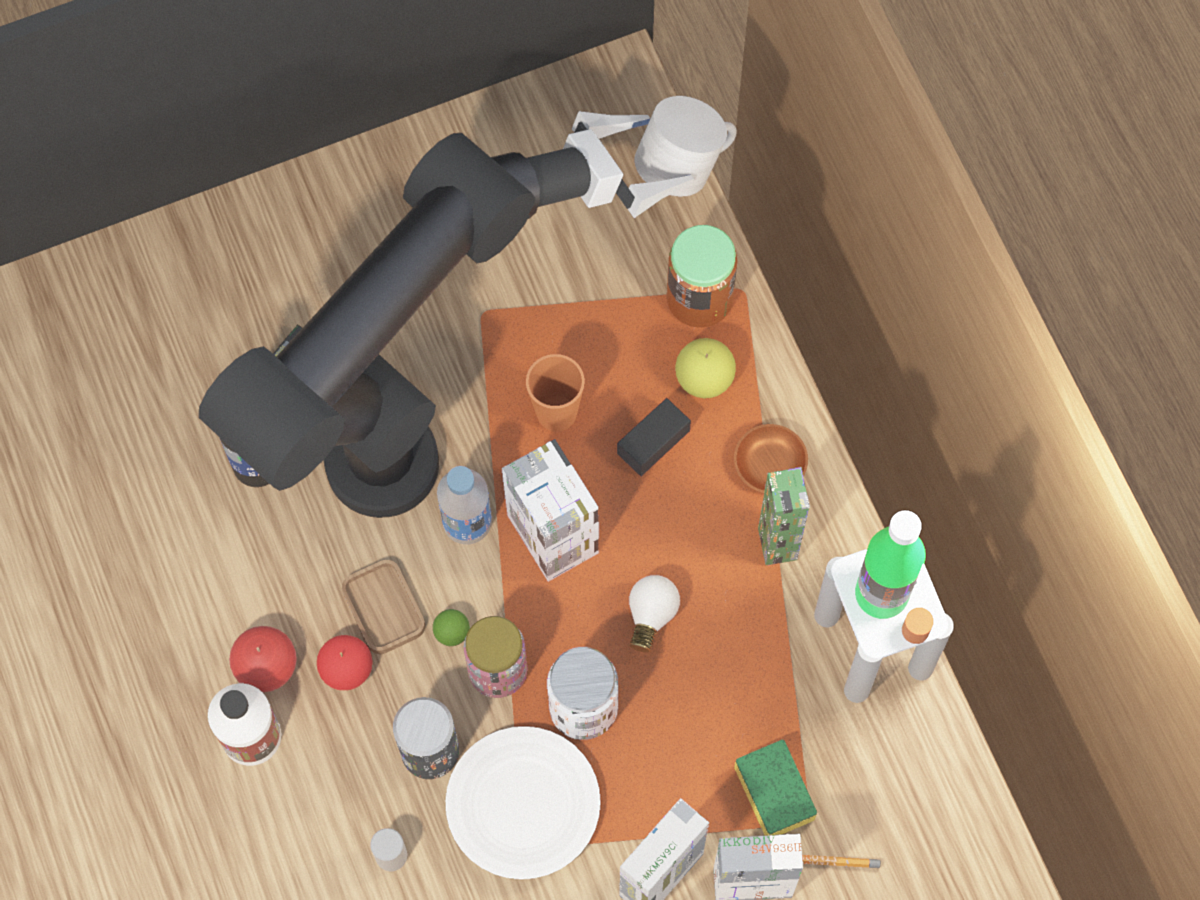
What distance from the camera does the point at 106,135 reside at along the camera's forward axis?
292.9cm

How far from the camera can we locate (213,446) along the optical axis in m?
3.026

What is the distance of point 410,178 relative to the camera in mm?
2864

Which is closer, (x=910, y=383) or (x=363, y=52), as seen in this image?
(x=363, y=52)

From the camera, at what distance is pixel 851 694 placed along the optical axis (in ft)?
9.492

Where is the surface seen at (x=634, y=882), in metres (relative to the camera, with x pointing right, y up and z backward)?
(0.036, -0.455, -2.691)

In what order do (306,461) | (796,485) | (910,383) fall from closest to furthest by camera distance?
(306,461)
(796,485)
(910,383)

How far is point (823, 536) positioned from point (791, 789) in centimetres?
31.4

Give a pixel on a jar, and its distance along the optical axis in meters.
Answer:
(701, 276), 2.953 meters

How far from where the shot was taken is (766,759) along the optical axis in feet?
9.366

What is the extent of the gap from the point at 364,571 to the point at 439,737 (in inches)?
10.45

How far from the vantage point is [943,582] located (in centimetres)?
347.0

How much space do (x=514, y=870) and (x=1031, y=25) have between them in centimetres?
198.7

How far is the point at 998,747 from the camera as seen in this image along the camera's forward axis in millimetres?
3521

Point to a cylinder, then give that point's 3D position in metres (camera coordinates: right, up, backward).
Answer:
(917, 625), at (0.338, -0.187, -2.726)

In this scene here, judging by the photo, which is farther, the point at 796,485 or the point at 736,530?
the point at 736,530

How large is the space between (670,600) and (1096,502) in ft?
1.645

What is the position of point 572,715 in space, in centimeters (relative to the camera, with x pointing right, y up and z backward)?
(-3.0, -29.0, -279.9)

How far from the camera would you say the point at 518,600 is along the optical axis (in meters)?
2.958
